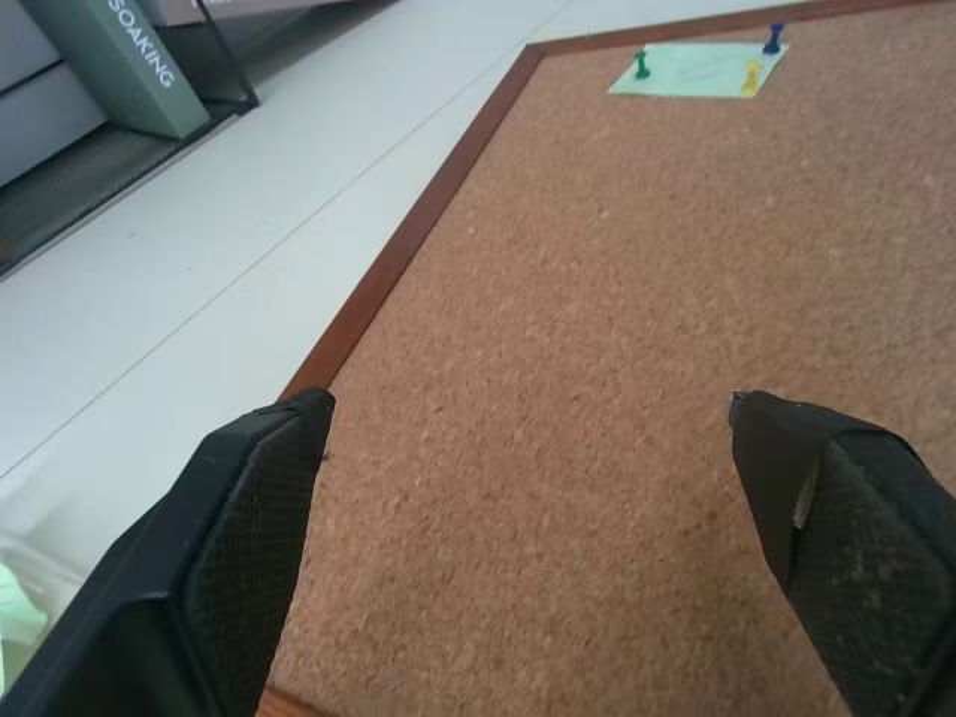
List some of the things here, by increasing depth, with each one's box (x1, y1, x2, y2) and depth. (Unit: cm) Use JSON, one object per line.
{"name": "brown cork board", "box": [272, 3, 956, 717], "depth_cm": 15.9}
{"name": "clear plastic bag", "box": [0, 532, 82, 692], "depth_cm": 19.5}
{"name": "yellow push pin", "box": [741, 61, 762, 97], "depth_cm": 26.5}
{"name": "light green paper", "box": [608, 43, 787, 99], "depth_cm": 29.7}
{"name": "green box", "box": [22, 0, 211, 139], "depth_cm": 43.4}
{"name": "black mesh tray", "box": [0, 0, 258, 276], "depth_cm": 46.2}

